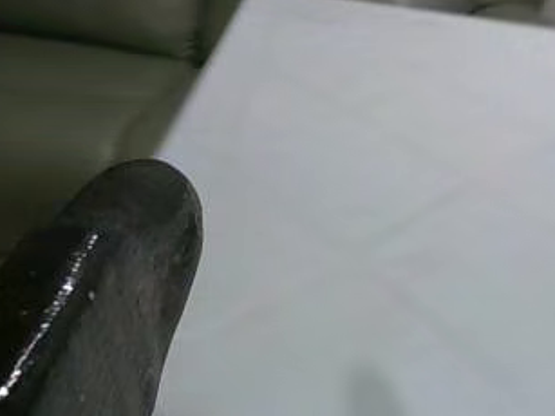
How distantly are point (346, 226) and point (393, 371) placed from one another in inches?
3.82

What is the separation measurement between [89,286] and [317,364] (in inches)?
7.90

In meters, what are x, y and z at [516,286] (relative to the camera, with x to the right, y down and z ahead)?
(0.105, 0.035, 0.317)

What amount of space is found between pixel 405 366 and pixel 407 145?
0.648 ft

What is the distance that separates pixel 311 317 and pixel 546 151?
243 millimetres

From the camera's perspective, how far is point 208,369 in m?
0.26

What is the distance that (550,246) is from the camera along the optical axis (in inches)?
13.78

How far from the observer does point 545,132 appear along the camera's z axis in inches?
18.84

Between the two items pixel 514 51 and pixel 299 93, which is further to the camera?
pixel 514 51

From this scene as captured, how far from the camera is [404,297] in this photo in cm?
30.3

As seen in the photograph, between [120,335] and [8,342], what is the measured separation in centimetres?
1.4

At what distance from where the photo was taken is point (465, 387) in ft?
0.85

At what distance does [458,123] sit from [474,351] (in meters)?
0.23

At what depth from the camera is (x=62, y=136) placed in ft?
3.20

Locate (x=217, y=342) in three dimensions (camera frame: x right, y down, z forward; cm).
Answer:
(-2.0, 4.7, 27.0)

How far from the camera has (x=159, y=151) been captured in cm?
40.0

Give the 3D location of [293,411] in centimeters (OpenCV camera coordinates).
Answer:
(0.6, 6.5, 24.3)

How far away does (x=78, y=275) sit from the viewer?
72 mm

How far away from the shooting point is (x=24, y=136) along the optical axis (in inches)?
38.33
